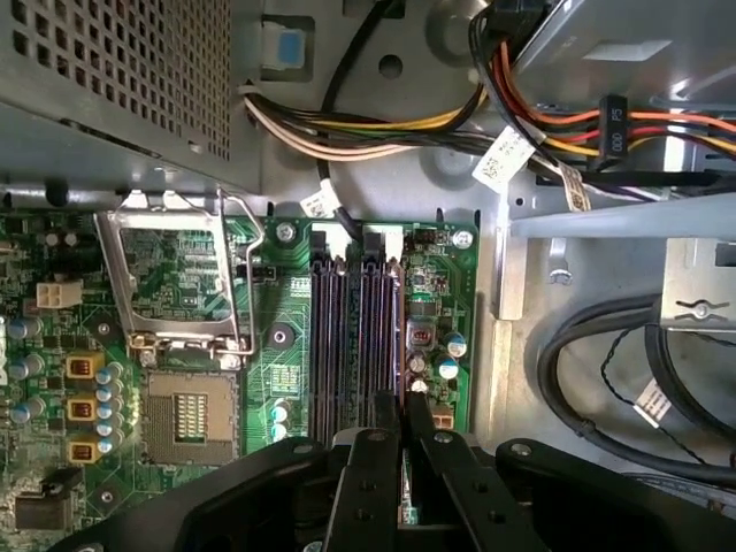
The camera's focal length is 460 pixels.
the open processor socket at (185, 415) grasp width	3.9 centimetres.
